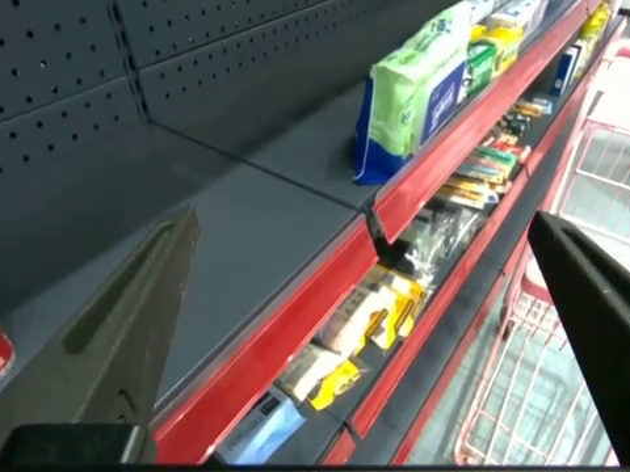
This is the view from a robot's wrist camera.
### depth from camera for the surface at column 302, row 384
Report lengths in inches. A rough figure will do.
26 inches.

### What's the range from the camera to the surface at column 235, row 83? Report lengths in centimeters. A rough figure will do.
61 centimeters.

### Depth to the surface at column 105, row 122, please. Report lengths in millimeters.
489 millimeters.

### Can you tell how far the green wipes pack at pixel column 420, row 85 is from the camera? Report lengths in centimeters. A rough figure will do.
35 centimeters.

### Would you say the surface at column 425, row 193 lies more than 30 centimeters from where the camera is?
Yes.

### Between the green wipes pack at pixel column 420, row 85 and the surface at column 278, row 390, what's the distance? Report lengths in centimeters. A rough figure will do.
50 centimeters.

